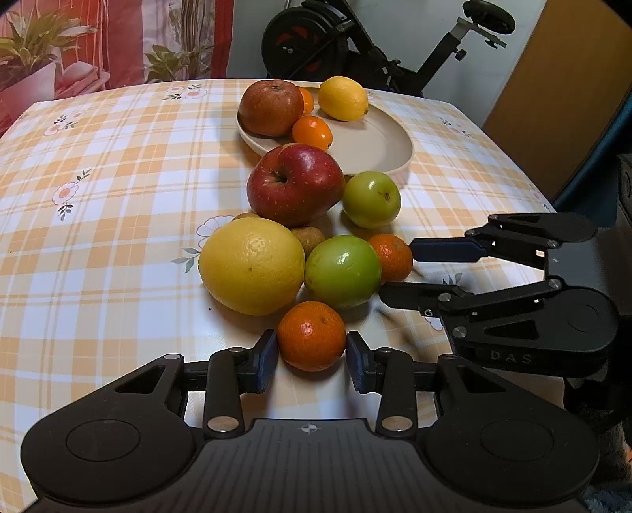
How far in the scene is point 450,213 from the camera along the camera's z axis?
11.14 inches

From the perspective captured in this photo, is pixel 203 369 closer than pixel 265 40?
Yes

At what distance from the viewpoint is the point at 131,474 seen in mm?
38

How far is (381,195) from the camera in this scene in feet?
0.700

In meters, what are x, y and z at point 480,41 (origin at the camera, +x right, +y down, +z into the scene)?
(0.763, -1.007, 0.850)

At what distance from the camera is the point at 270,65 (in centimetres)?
122.9

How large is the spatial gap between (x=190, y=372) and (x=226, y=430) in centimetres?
4.2

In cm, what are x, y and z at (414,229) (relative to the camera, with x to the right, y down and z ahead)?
(9.6, -3.5, 25.7)

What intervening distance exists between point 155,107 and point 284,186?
27.3 cm

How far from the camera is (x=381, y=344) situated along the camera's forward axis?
0.188 metres

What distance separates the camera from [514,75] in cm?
52.9

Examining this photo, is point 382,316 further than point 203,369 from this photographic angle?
Yes

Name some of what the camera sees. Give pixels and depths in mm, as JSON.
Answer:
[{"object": "checked orange-and-white tablecloth", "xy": [99, 190], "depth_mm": 215}, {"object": "shiny red apple", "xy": [294, 184], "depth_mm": 185}, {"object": "pebbled yellow citrus", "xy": [252, 265], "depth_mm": 144}]

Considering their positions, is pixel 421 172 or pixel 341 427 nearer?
pixel 341 427

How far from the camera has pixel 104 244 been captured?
0.187 meters

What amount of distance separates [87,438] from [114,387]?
0.025 m

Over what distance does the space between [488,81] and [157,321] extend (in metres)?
1.507

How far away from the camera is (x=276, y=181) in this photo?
0.193 m
